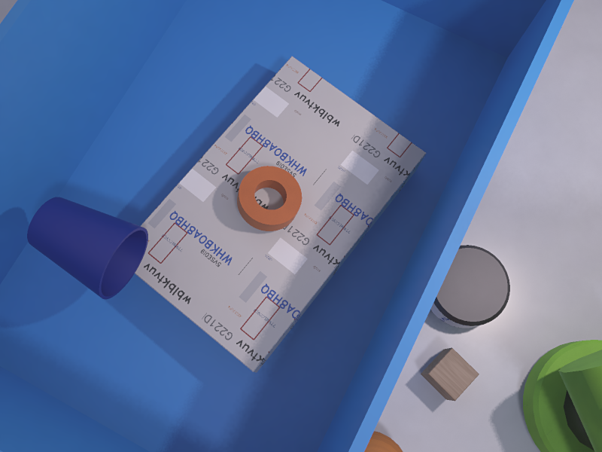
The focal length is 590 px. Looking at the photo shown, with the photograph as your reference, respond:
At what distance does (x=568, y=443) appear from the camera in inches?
22.62

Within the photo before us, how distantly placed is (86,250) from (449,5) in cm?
48.0

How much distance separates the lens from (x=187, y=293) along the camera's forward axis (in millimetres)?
581

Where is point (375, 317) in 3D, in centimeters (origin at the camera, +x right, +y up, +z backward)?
(8.0, -9.8, -63.4)

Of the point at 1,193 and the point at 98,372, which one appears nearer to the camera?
the point at 1,193

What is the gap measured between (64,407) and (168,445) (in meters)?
0.111

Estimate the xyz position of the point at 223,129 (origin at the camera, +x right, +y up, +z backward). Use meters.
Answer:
(-0.090, 0.111, -0.686)

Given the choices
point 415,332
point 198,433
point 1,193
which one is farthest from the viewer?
point 198,433

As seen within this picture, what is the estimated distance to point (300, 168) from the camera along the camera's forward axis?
61.5cm

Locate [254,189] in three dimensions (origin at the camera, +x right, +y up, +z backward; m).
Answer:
(-0.045, 0.036, -0.580)

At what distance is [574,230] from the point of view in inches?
26.14

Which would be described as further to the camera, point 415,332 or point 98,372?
point 98,372

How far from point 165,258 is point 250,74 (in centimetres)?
25.2

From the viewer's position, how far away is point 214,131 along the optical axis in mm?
685

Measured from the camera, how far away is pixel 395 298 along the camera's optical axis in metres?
0.594

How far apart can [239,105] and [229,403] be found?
1.097ft

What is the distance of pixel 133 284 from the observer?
0.640m

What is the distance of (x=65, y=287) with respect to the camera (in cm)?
63.9

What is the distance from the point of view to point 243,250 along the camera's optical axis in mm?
593

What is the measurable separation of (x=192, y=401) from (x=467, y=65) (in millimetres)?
497

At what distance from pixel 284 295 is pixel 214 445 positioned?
0.171 metres

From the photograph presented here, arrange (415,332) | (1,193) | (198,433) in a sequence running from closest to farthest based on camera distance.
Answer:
1. (415,332)
2. (1,193)
3. (198,433)
